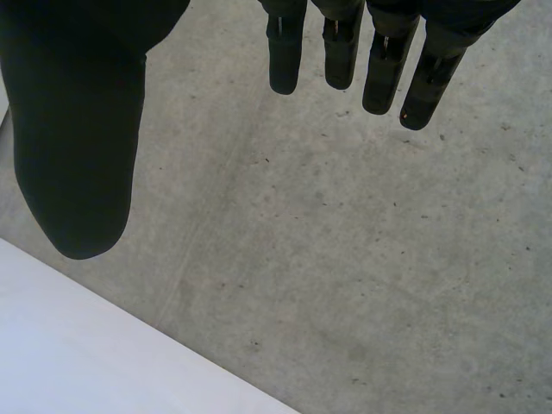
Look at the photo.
For the surface at x=190, y=293 and the surface at x=470, y=227, which is farther from the camera? the surface at x=190, y=293
is the surface at x=429, y=340 further away than 30 centimeters from cam
Reply YES or NO. YES
Checking: how far is the surface at x=330, y=343 from my camera right now? about 65.7 centimeters
